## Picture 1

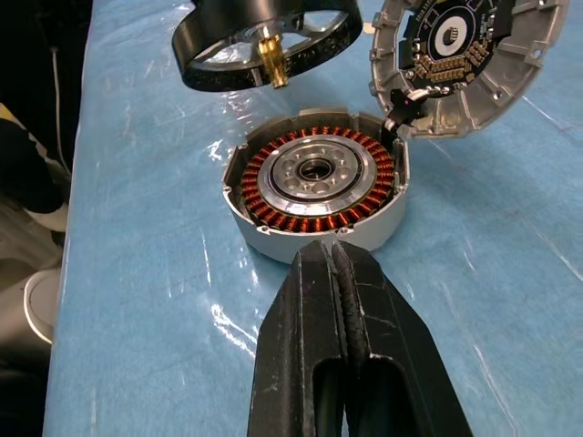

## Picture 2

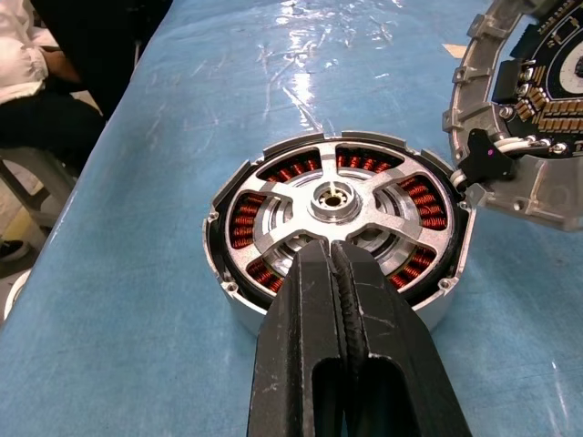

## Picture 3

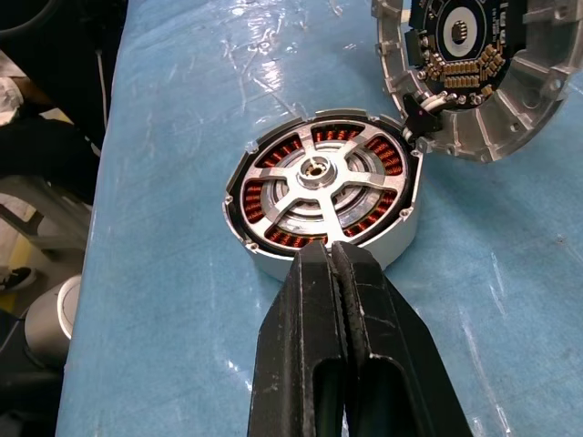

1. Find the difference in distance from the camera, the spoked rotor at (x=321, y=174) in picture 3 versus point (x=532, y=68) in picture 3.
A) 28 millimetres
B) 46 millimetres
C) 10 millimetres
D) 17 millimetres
B) 46 millimetres
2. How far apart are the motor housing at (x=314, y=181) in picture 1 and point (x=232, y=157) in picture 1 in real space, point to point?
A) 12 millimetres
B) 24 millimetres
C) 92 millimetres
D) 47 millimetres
D) 47 millimetres
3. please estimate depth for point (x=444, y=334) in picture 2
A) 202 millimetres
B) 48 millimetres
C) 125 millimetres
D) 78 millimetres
C) 125 millimetres
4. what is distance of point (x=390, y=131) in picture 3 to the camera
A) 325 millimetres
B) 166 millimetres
B) 166 millimetres
